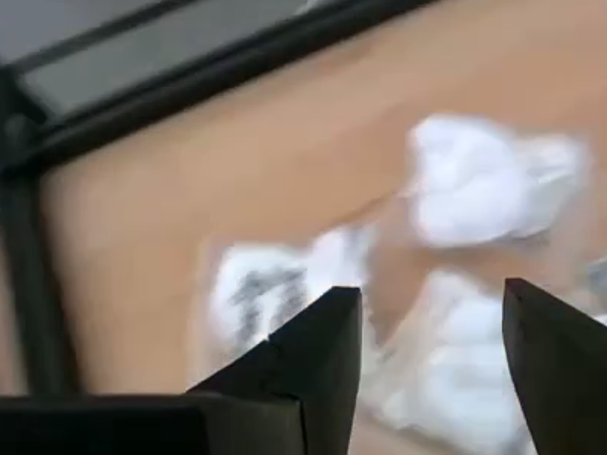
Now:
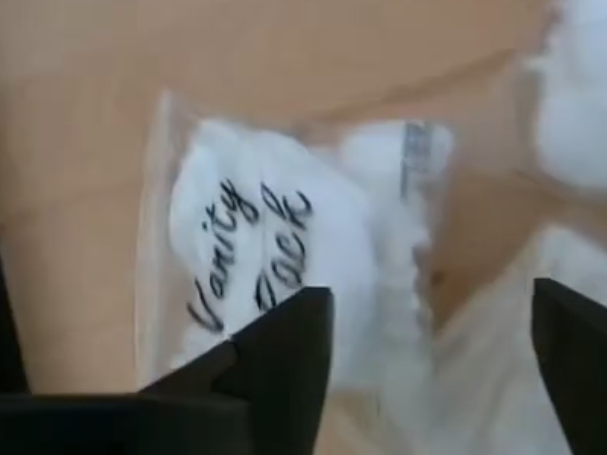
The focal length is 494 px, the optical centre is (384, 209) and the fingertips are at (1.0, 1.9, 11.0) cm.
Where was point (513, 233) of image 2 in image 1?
[414, 280]
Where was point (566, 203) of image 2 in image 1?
[439, 258]
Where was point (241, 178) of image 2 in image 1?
[258, 268]
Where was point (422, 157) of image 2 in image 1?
[355, 242]
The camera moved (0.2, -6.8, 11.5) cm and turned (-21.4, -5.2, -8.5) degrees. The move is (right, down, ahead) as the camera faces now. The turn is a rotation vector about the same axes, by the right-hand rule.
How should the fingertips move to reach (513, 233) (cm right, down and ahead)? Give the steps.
Match in image 1: (414, 280)
Lens distortion: small
With the camera's turn undone = (414, 280) rotated by (21.4, 5.2, 8.5) degrees = (463, 101)
Shift in y = 101 − 233 = -132 px
Pixels from centre = 101 − 209 = -108 px
Depth = (focal length × move down − pixels from centre × move ahead) ÷ shift = (494 × (-6.8) − (-108) × 11.5) ÷ (-132) = (-3359.2 − (-1242)) ÷ (-132) = -2117.2 ÷ (-132) = 16.0 cm
Right of the camera = (x − centre x) × depth ÷ focal length = (513 − 384) × 16.0 ÷ 494 = 4.2 cm
Down from the camera = (y − centre y) × depth ÷ focal length = (233 − 209) × 16.0 ÷ 494 = 0.8 cm
Offset = (right, down, depth) − fingertips = (4.2, 0.8, 16.0) − (1.0, 1.9, 11.0) = (3.2, -1.1, 5.0) cm
Between the fingers? no
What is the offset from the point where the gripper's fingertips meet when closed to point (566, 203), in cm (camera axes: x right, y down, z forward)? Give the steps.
Match in image 1: (439, 258)
Lens distortion: small
With the camera's turn undone = (439, 258) rotated by (21.4, 5.2, 8.5) degrees = (494, 81)
Shift in y = 81 − 203 = -122 px
Pixels from centre = 81 − 209 = -128 px
Depth = (focal length × move down − pixels from centre × move ahead) ÷ shift = (494 × (-6.8) − (-128) × 11.5) ÷ (-122) = (-3359.2 − (-1472)) ÷ (-122) = -1887.2 ÷ (-122) = 15.5 cm
Right of the camera = (x − centre x) × depth ÷ focal length = (566 − 384) × 15.5 ÷ 494 = 5.7 cm
Down from the camera = (y − centre y) × depth ÷ focal length = (203 − 209) × 15.5 ÷ 494 = -0.2 cm
Offset = (right, down, depth) − fingertips = (5.7, -0.2, 15.5) − (1.0, 1.9, 11.0) = (4.7, -2.1, 4.5) cm
Between the fingers? no
